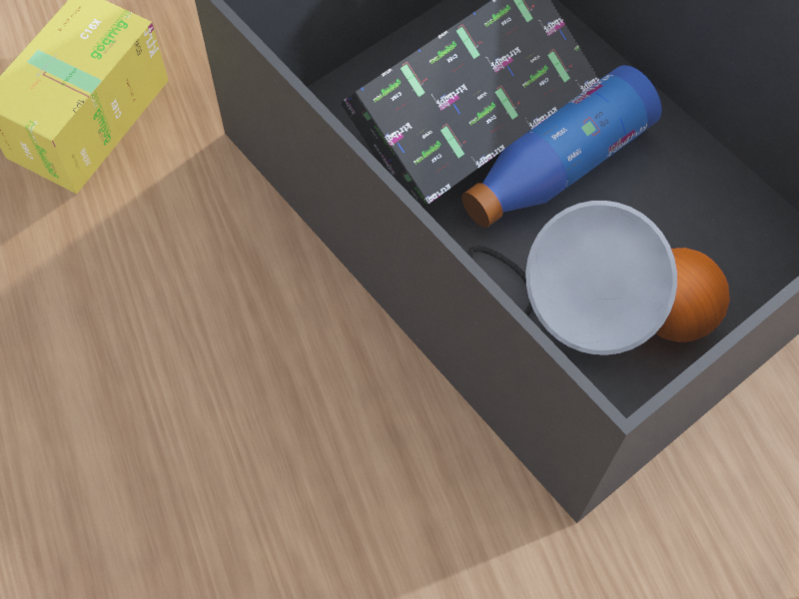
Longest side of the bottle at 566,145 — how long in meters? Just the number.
0.17

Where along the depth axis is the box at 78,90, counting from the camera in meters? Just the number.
0.79

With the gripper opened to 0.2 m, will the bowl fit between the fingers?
Yes

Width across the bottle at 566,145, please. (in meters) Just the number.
0.05

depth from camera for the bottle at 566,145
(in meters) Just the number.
0.80

